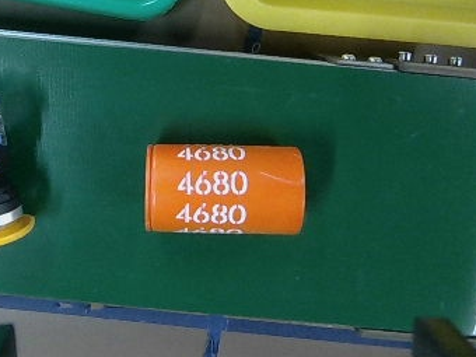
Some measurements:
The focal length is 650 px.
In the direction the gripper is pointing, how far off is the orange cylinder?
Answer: About 16.6 centimeters
